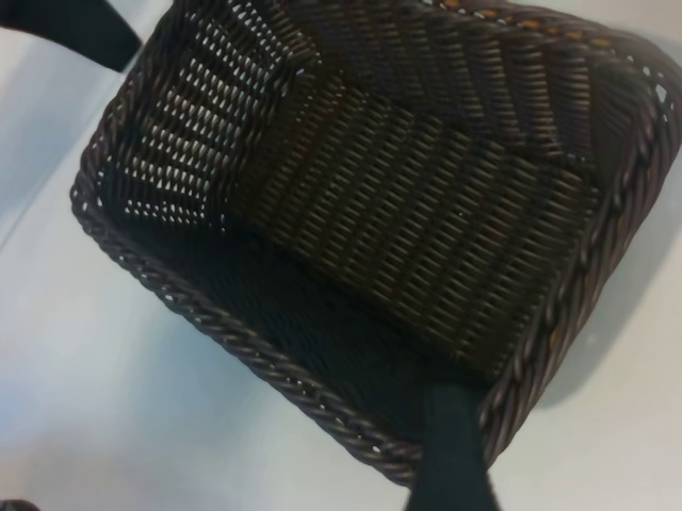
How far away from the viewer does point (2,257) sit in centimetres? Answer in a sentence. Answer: It's roughly 53.7cm from the lens.
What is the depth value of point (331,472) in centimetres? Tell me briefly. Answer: Roughly 33.0cm from the viewpoint.
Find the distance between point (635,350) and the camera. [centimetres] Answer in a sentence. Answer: I'd estimate 27.5cm.
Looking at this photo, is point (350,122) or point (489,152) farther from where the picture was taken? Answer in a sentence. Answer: Point (350,122) is the farther one.
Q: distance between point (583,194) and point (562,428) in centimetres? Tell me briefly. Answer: 12.1cm or so.
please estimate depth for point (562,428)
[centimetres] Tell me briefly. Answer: 27.6cm from the camera.
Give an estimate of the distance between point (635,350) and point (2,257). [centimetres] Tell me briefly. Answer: approx 54.6cm
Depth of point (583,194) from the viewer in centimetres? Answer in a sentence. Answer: I'd say 29.2cm.
